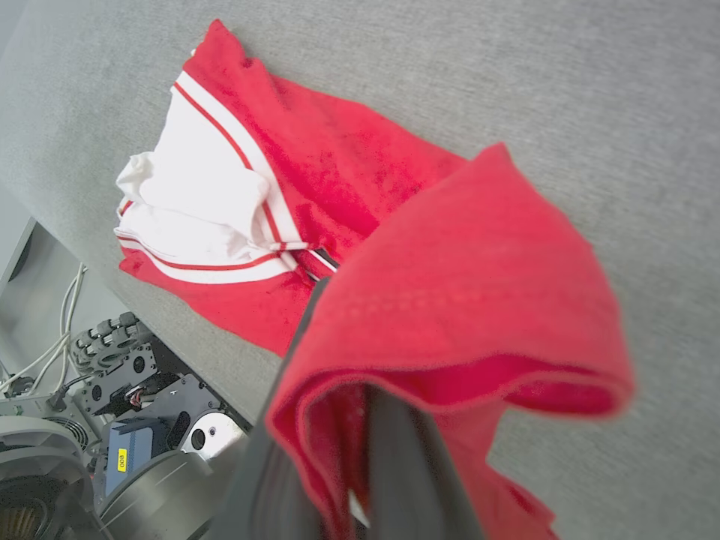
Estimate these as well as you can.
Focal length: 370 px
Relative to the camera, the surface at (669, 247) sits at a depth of 16.5 cm.
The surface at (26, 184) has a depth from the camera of 36.6 cm.
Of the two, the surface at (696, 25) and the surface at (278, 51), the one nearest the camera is the surface at (696, 25).
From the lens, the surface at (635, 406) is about 16.4 cm away.
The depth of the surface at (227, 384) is 25.2 cm.
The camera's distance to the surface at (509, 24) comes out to 20.1 cm.
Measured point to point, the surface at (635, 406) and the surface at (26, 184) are 54.1 cm apart.
